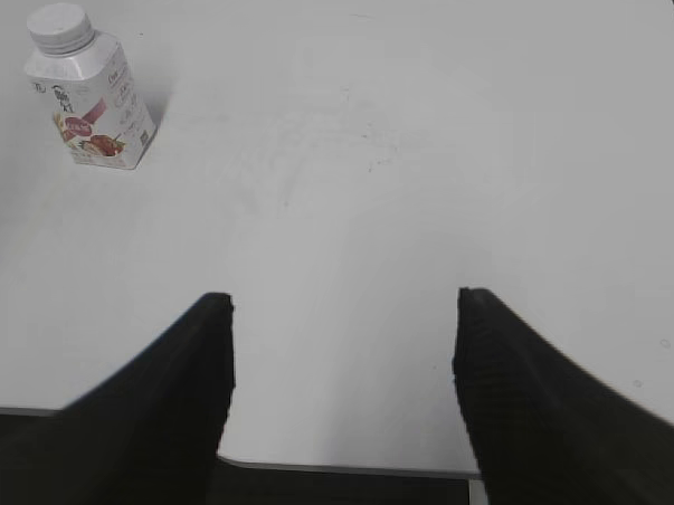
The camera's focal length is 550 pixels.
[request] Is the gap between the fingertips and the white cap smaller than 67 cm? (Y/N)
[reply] Y
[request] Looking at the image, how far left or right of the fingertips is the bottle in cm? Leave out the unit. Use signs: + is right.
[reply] -18.2
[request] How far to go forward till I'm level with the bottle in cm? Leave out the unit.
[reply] 29.9
